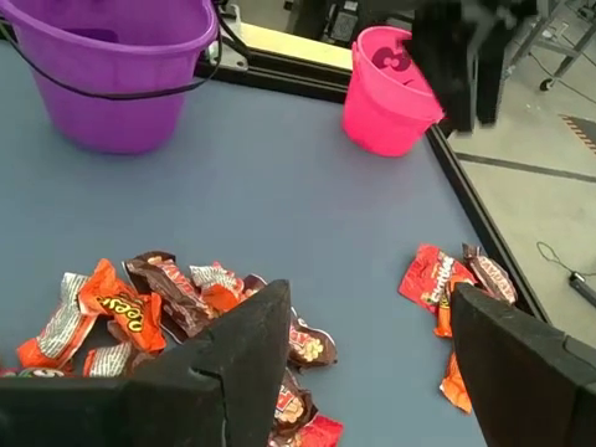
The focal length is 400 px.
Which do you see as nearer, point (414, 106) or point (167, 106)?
point (167, 106)

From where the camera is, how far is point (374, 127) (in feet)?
1.67

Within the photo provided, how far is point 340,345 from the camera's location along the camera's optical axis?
1.124 feet

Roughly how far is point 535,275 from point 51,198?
194.6cm

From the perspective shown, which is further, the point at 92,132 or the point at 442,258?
the point at 442,258

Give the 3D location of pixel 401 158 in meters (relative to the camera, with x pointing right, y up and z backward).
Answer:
(0.147, 0.092, -0.556)

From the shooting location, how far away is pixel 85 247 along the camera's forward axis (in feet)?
1.11

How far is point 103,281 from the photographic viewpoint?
0.29 m

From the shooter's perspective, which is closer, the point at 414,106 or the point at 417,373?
the point at 417,373

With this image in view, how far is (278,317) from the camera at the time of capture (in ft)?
0.29

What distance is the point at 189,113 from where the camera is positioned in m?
0.48

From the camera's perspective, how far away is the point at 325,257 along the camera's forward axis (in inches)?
15.81

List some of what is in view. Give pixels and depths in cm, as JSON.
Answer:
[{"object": "pink basket", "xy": [389, 106], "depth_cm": 47.2}]

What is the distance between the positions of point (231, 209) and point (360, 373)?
0.20 m

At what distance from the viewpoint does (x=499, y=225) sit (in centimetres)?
193.8

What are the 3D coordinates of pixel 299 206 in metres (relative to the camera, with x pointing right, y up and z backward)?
(0.003, 0.018, -0.436)

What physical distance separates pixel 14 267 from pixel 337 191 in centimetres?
30.7

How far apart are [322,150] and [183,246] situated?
0.747 feet
